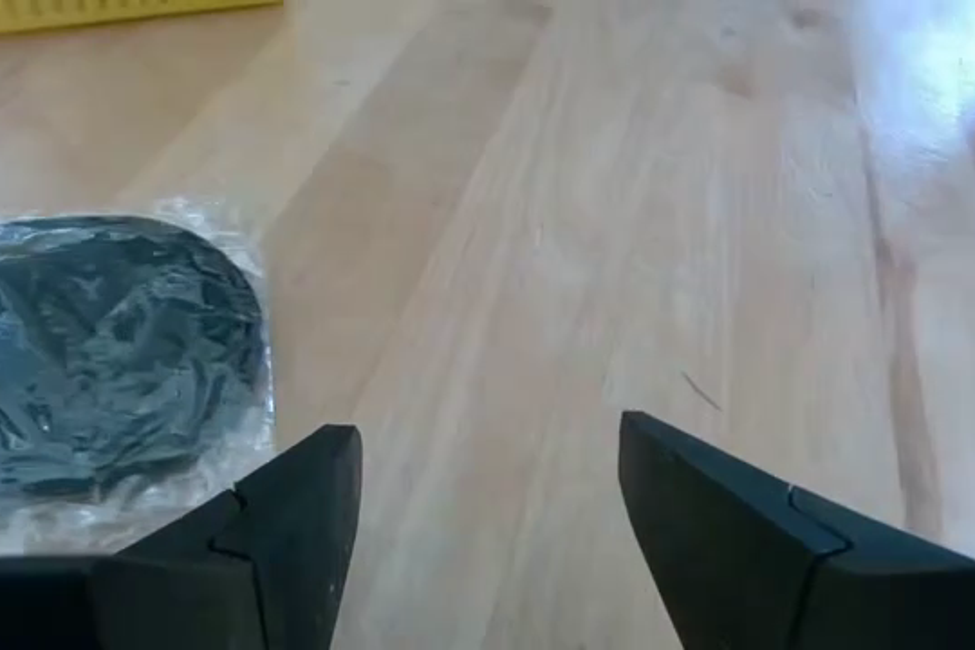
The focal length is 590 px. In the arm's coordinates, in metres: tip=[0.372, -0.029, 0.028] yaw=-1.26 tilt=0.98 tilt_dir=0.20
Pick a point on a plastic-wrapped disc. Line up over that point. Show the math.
Plastic-wrapped disc: pixel (56, 336)
Spot straight below the gripper: (449, 501)
Offset right in the picture ≈ -0.098 m
Offset up in the picture ≈ 0.032 m
Picture right, in the arm's axes = (cos(yaw), sin(yaw)) = (cos(-1.26), sin(-1.26)) = (0.306, -0.952)
Picture up, in the arm's axes = (-sin(yaw), cos(yaw)) = (0.952, 0.306)
Move = offset right · picture right + offset up · picture up = -0.098 · (0.306, -0.952) + 0.032 · (0.952, 0.306) = (0.000, 0.103) m
Goal = tip + move = (0.372, -0.029) + (0.000, 0.103) = (0.372, 0.074) m
Length of the move = √(0.000² + 0.103²) = 0.103 m
Already lined up (within 0.02 m)? 0.103 ≥ 0.02, so no
